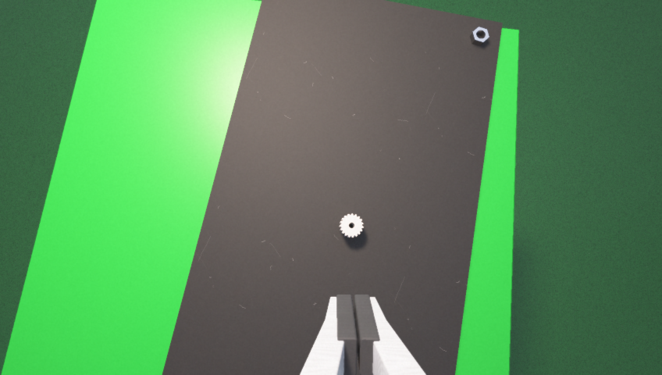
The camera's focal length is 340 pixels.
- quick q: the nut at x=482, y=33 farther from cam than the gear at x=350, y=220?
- Yes
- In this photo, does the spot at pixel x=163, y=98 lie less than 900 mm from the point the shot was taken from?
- Yes
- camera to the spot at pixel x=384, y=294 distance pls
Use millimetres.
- The depth is 400 mm.
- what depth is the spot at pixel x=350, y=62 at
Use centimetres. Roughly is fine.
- Roughly 45 cm from the viewpoint.
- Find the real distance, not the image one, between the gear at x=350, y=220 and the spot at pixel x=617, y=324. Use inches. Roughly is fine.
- Approximately 59 in.
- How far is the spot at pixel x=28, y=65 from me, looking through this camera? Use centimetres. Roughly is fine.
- I'd say 145 cm.
